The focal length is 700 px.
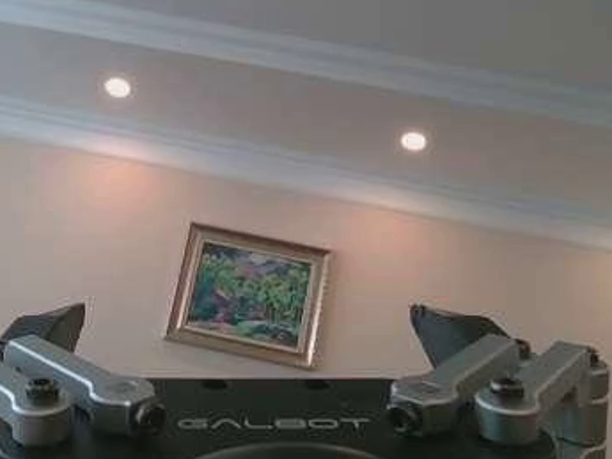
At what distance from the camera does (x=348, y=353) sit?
3.74m

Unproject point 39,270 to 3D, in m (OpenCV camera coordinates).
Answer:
(-1.443, 0.226, 3.654)

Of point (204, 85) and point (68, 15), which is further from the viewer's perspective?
point (204, 85)

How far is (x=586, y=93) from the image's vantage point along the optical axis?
122.14 inches

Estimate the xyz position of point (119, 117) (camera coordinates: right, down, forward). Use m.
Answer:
(-1.070, -0.639, 3.856)

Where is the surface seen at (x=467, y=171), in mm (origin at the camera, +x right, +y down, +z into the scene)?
(842, -319, 3807)

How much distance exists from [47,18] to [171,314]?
1.64 meters

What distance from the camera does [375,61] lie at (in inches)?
119.70

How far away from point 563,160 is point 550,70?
666 millimetres

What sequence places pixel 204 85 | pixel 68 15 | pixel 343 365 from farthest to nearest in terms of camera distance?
pixel 343 365 → pixel 204 85 → pixel 68 15

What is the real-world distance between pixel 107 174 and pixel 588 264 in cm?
268.6

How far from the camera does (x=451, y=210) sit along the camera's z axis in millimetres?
3992

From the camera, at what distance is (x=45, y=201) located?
375.2cm

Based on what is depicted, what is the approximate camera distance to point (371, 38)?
292.0 cm

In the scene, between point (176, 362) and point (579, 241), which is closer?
point (176, 362)

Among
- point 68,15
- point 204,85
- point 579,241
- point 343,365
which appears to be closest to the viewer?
point 68,15

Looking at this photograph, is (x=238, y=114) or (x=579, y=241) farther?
(x=579, y=241)

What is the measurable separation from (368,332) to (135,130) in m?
1.70

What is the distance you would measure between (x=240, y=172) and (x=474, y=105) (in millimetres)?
1393

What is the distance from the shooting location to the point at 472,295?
12.765 feet

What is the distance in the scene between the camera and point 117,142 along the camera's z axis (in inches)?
152.57

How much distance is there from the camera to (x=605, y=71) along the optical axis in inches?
115.15

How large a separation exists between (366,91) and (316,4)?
1.715ft
